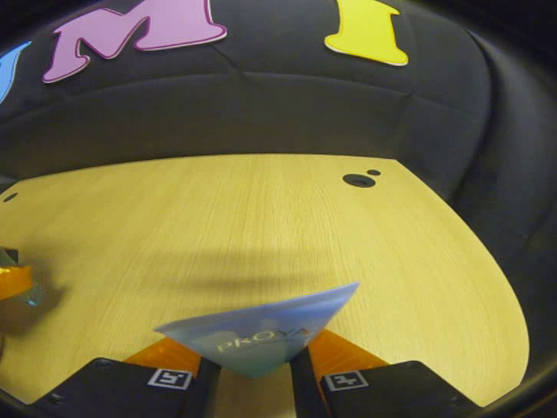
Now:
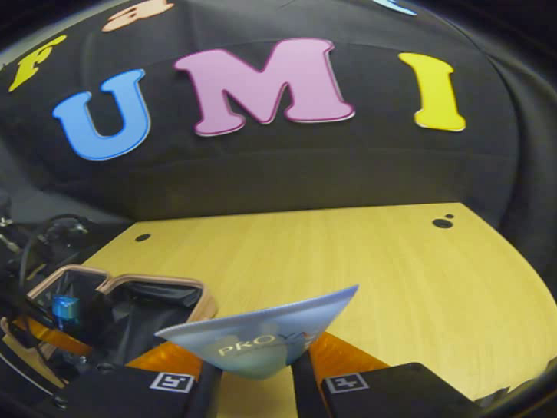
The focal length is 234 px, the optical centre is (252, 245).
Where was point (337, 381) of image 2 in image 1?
on the gripper
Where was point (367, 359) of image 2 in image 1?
on the gripper
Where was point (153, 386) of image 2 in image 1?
on the gripper
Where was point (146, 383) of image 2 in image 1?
on the gripper
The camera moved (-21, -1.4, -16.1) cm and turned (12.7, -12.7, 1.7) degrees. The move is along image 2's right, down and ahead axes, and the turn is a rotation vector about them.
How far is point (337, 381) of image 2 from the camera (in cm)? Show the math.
Match in image 1: it moves with the camera, so can't triangulate
Depth ~ 6.9 cm
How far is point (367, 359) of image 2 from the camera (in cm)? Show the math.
Match in image 1: it moves with the camera, so can't triangulate
Depth ~ 8.8 cm
